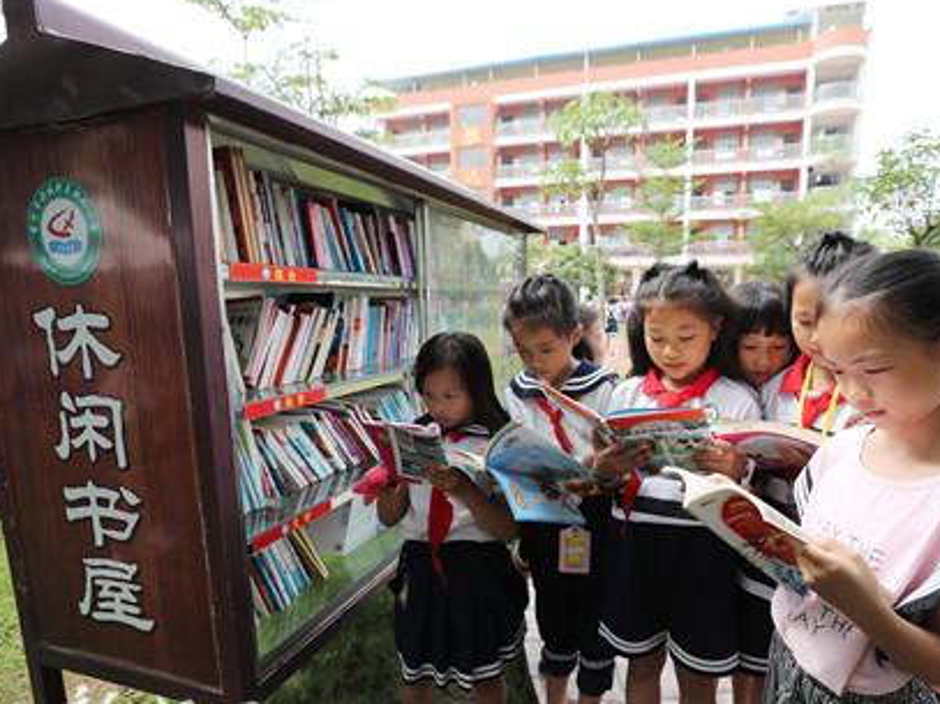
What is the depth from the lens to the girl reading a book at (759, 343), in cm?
160.5
